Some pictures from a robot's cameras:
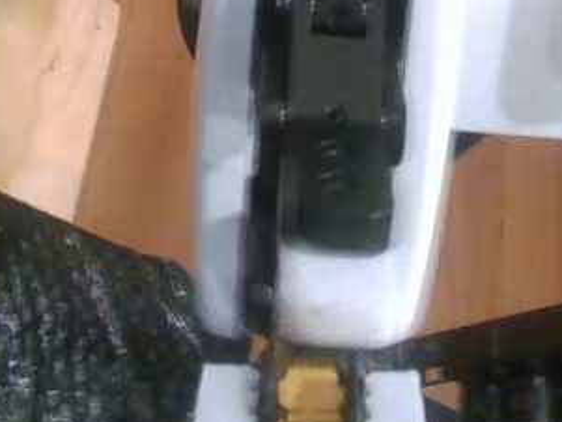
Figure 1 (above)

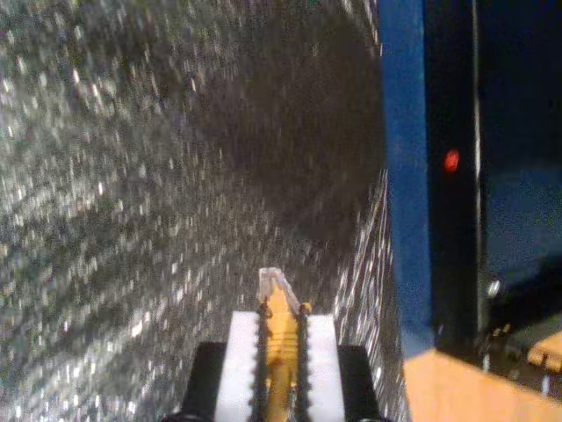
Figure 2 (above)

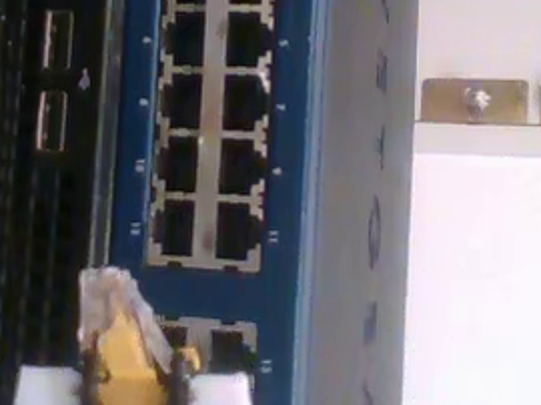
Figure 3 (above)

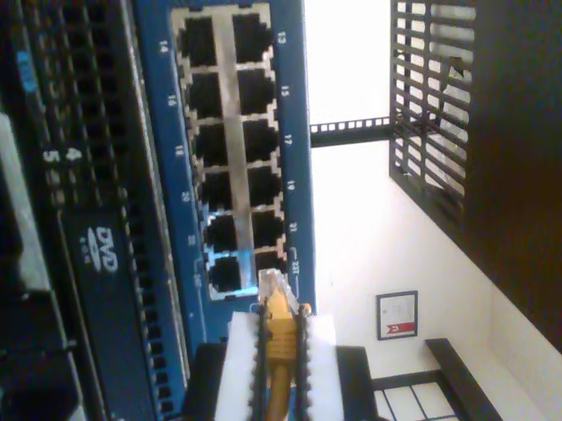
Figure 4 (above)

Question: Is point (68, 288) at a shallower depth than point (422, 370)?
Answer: Yep

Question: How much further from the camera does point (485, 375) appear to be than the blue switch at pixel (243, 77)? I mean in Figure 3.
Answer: About 0.96 meters

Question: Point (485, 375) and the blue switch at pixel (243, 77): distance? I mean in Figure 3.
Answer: About 1.00 meters

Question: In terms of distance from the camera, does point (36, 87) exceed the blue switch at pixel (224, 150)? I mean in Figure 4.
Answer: Nope

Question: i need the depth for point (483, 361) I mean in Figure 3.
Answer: About 1.23 meters

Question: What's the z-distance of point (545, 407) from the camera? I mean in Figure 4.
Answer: About 4.11 meters

